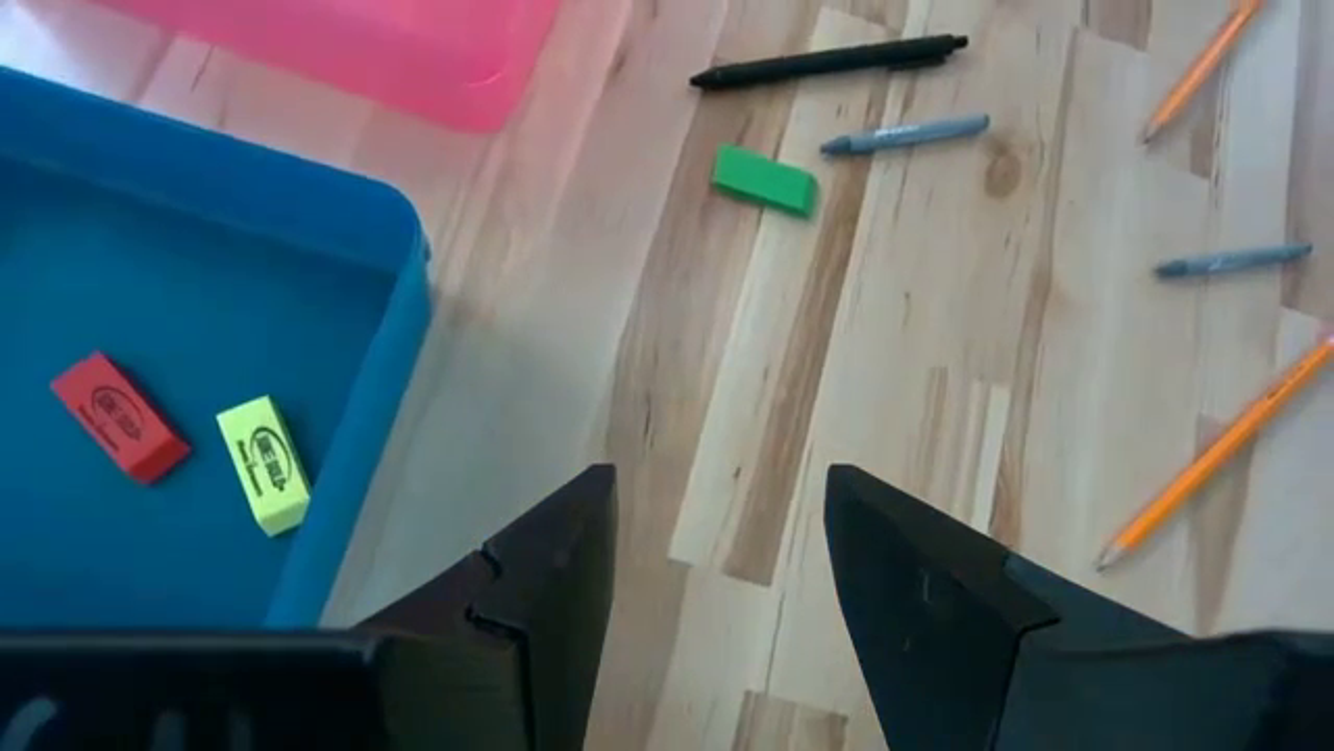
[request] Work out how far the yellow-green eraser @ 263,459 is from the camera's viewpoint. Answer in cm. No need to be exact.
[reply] Around 25 cm.
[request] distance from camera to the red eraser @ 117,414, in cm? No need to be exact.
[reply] Around 25 cm.
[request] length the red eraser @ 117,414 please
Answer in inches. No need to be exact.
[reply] Around 2 in.
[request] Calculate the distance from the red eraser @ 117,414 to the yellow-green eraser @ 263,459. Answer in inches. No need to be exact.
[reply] Around 2 in.
